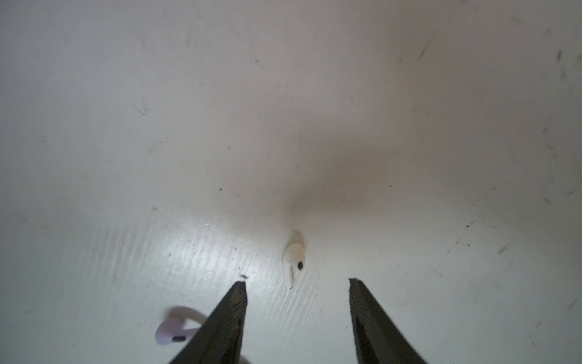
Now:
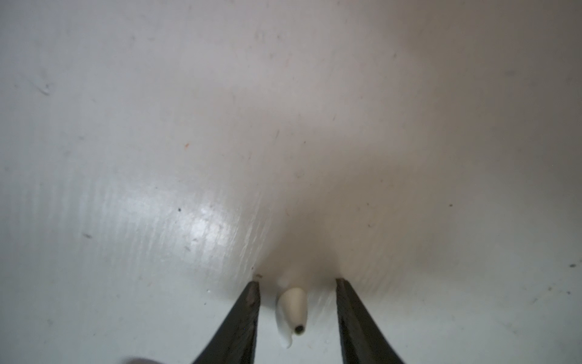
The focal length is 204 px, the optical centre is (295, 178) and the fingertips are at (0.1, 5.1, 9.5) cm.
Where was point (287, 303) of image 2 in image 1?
[291, 252]
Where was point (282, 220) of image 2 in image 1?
[287, 196]
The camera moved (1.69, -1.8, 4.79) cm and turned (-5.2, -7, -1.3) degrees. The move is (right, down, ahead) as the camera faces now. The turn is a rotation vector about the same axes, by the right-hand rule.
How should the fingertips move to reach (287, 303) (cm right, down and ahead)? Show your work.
Same point in image 1: (291, 252)
Lens distortion: small
With the camera's turn undone = (291, 252) rotated by (5.2, 7, 1.3) degrees = (314, 232)
Shift in y = 232 - 303 = -71 px
Pixels from centre = 232 - 178 = 54 px
Depth = (focal length * move down - pixels from centre * move ahead) / shift = (204 * (-1.8) - 54 * 4.79) / (-71) = (-367.2 - 258.66) / (-71) = -625.86 / (-71) = 8.8 cm
Right of the camera: about -0.4 cm
Down from the camera: about 5.1 cm
Offset = (right, down, depth) - fingertips = (-0.4, 5.1, 8.8) - (0.1, 5.1, 9.5) = (-0.5, 0.0, -0.7) cm
Between the fingers? yes
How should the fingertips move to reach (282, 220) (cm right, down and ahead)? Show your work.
Same point in image 1: (287, 196)
Lens distortion: small
With the camera's turn undone = (287, 196) rotated by (5.2, 7, 1.3) degrees = (312, 178)
Shift in y = 178 - 220 = -42 px
Pixels from centre = 178 - 178 = 0 px
Depth = (focal length * move down - pixels from centre * move ahead) / shift = (204 * (-1.8) - 0 * 4.79) / (-42) = (-367.2 - 0) / (-42) = -367.2 / (-42) = 8.7 cm
Right of the camera = (x - centre x) * depth / focal length = (282 - 295) * 8.7 / 204 = -0.6 cm
Down from the camera = (y - centre y) * depth / focal length = (220 - 178) * 8.7 / 204 = 1.8 cm
Offset = (right, down, depth) - fingertips = (-0.6, 1.8, 8.7) - (0.1, 5.1, 9.5) = (-0.7, -3.3, -0.8) cm
Between the fingers? no
